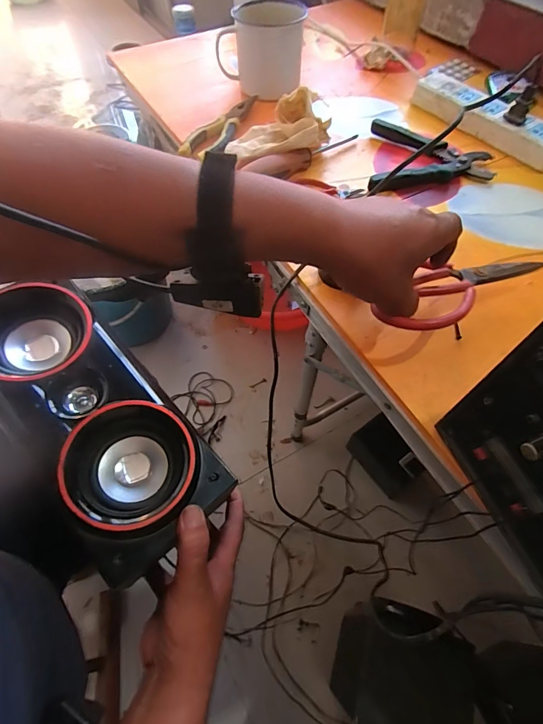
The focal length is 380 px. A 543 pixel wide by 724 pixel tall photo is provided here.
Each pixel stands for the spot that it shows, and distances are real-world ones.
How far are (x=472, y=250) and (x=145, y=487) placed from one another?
0.411 metres

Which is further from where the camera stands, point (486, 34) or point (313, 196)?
point (486, 34)

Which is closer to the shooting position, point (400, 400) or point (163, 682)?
point (163, 682)

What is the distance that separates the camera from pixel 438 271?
35.9 cm

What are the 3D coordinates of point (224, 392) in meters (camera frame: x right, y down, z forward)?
(-0.116, 0.075, 0.932)

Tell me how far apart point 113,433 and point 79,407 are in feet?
0.119

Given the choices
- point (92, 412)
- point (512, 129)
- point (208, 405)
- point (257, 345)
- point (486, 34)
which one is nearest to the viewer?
point (92, 412)

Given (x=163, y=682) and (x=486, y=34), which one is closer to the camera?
(x=163, y=682)

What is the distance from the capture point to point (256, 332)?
102.4 cm

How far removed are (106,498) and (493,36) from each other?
2.776 ft

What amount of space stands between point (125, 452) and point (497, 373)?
0.287 m

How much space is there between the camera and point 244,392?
93.2 centimetres

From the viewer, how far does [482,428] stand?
0.851 feet

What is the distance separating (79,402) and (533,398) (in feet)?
1.090

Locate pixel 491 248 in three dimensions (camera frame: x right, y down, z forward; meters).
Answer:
(0.244, -0.127, 0.422)

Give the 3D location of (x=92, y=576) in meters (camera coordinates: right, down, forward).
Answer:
(-0.348, 0.418, 0.741)

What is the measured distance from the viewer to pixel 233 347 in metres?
1.012

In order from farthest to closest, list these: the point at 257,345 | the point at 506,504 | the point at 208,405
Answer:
the point at 257,345 > the point at 208,405 > the point at 506,504

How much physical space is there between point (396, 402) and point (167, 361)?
0.741 m

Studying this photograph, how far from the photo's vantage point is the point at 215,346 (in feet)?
3.335

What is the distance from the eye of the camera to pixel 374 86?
618 mm

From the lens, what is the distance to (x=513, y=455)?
0.786 ft

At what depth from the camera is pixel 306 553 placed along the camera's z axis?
0.746 meters
